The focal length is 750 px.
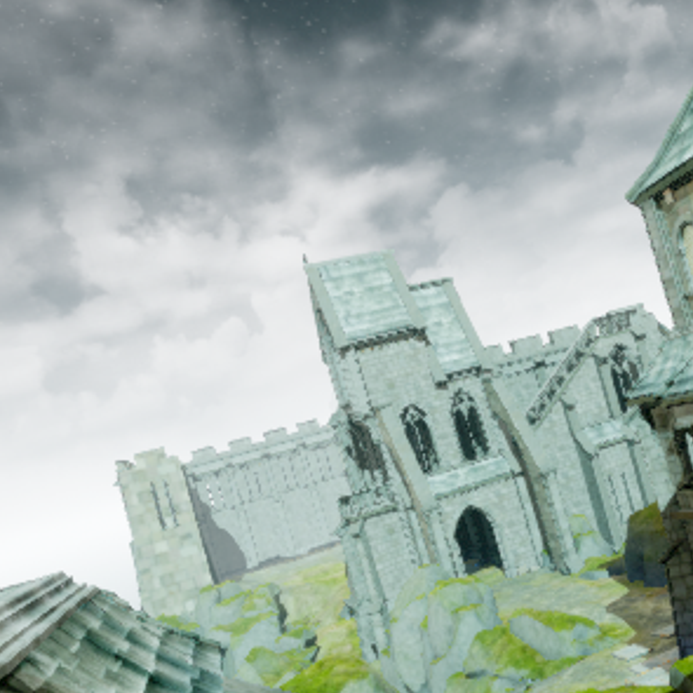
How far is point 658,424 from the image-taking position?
20475 mm

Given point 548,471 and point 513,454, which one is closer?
point 548,471

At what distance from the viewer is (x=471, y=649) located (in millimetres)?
29735

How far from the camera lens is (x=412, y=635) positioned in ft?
118

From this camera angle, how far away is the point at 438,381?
43.8 metres

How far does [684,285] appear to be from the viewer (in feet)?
65.0

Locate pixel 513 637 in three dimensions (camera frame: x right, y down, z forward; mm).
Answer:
(6759, 11732, 28664)

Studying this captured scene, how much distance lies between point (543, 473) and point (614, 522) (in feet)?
27.6

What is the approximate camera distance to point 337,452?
3121 inches

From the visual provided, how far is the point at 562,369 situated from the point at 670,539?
96.2 feet

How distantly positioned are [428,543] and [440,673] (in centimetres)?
785

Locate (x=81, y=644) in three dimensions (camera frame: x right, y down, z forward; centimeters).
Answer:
(-221, 257, 663)

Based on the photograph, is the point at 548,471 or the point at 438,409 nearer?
the point at 548,471

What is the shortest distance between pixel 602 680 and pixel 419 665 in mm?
14188

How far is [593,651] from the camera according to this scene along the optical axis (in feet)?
85.9

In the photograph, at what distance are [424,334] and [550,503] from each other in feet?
42.2

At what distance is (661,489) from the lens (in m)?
20.6

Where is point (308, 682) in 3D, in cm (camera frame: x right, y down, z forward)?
(-71, 694, 1522)

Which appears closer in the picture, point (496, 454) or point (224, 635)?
point (496, 454)

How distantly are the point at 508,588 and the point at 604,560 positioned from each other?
222 inches

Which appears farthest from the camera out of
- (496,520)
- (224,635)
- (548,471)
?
(224,635)

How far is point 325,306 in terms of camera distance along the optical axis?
146 ft

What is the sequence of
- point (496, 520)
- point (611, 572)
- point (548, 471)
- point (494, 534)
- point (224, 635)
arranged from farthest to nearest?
point (224, 635) > point (494, 534) > point (496, 520) > point (548, 471) > point (611, 572)
